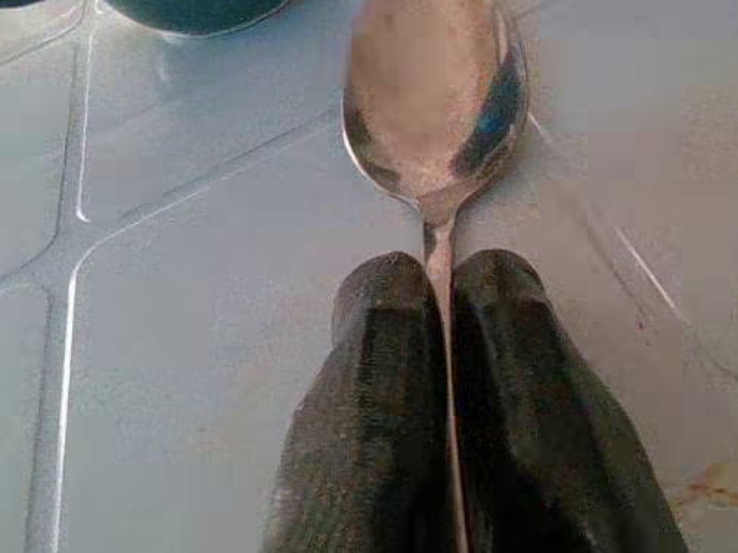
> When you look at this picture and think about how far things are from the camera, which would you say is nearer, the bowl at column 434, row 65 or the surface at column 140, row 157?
The bowl at column 434, row 65.
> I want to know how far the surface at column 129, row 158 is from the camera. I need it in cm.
15.2 centimetres from the camera.
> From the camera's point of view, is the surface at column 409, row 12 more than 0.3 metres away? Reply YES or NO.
NO
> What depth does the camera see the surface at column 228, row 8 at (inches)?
The camera is 6.6 inches from the surface at column 228, row 8.
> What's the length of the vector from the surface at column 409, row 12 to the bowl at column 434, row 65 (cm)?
1.7 centimetres or so.
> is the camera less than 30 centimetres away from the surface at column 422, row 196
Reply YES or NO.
YES
